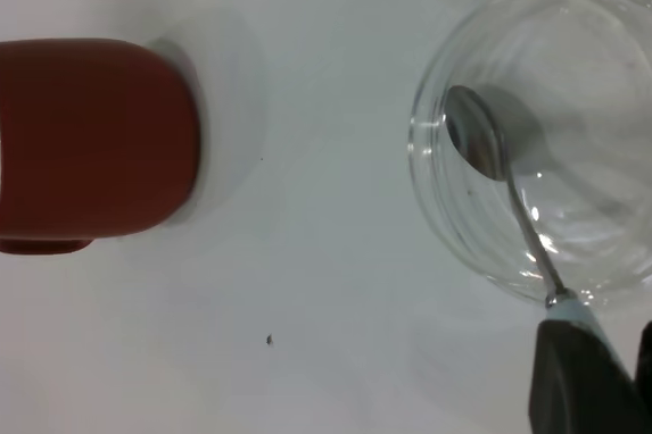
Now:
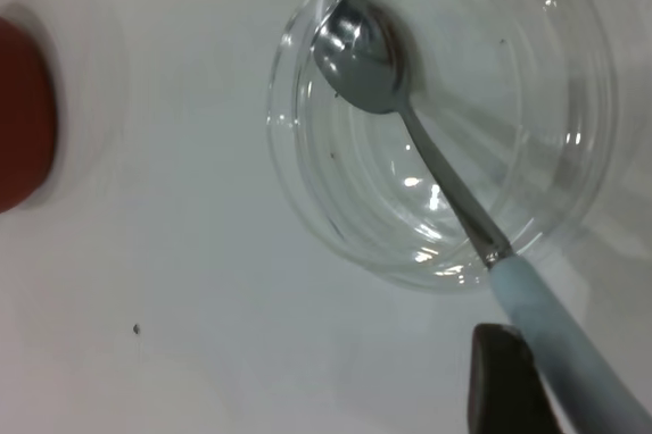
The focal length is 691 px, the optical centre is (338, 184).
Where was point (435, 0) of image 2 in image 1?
[570, 36]
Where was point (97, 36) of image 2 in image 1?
[239, 69]
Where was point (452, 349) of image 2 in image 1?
hidden
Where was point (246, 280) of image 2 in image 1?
[376, 295]
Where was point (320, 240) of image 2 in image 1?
[450, 260]
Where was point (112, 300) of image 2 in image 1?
[246, 310]
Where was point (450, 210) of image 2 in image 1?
[584, 235]
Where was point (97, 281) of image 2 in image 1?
[233, 292]
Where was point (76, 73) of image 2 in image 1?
[219, 102]
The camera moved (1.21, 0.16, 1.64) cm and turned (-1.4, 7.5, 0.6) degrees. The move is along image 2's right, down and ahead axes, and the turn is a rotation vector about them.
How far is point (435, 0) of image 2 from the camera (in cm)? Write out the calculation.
In image 1: (570, 36)
Lens distortion: small
Without the rotation = (570, 36) rotated by (1.4, -7.5, -0.6) degrees = (472, 22)
Disparity in x = 472 - 435 = 37 px
Pixels from centre = 472 - 338 = 134 px
Depth = (focal length · move right - pixels from centre · move ahead) / disparity = (691 · 1.21 - 134 · 1.64) / 37 = (836.11 - 219.76) / 37 = 616.35 / 37 = 16.7 cm
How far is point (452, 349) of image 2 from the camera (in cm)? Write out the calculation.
In image 1: hidden, so can't triangulate
Depth ≈ 18.0 cm
